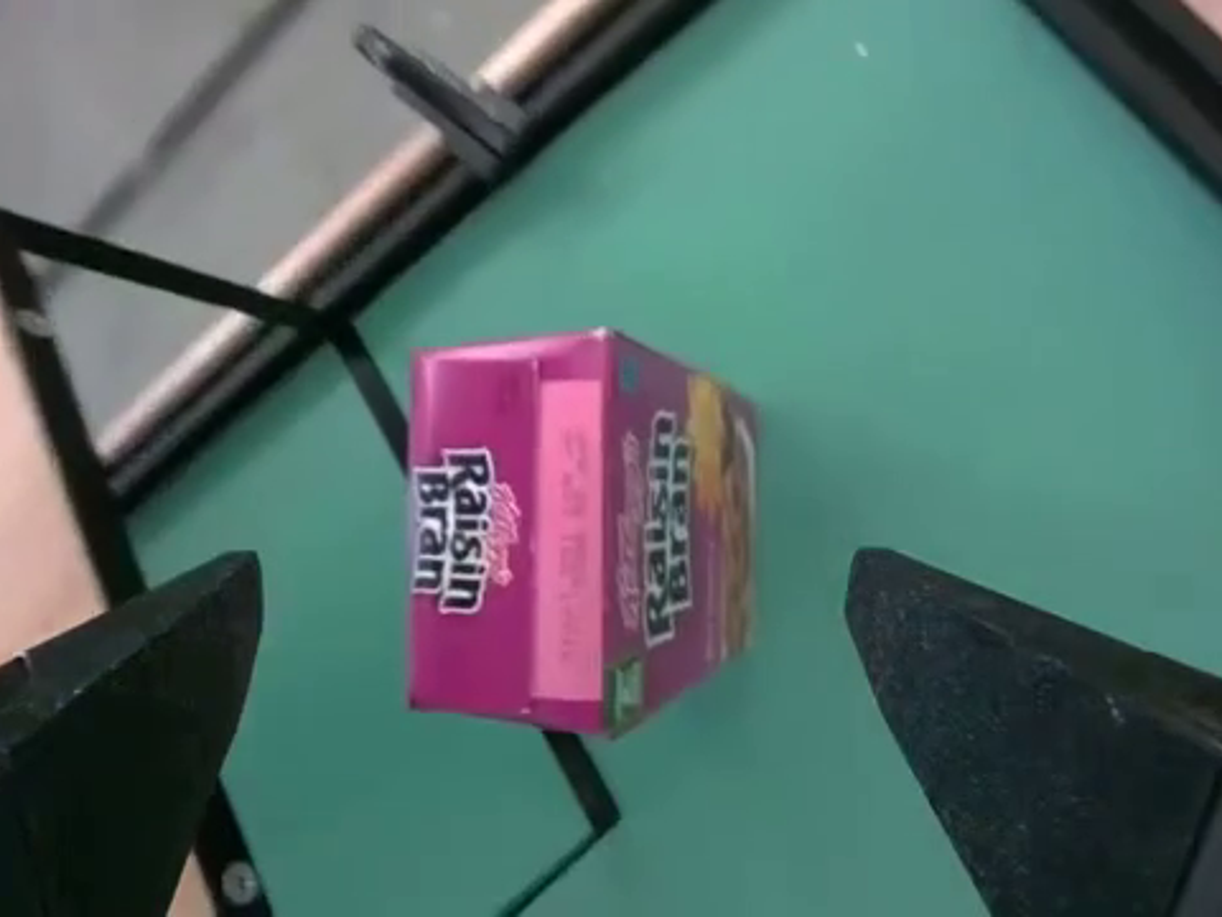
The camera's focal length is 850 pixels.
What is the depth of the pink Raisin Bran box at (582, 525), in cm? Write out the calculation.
Physical size ≈ 6.7 cm
Endpoints: (580, 732), (584, 332)
Size in the image = √((584 - 580)² + (732 - 332)²) = 400 px
Distance = focal length × physical size / size in the image = 850 × 6.7 / 400 = 14.2 cm
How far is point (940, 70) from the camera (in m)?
0.233
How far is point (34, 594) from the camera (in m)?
0.196
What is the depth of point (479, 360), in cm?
15.2
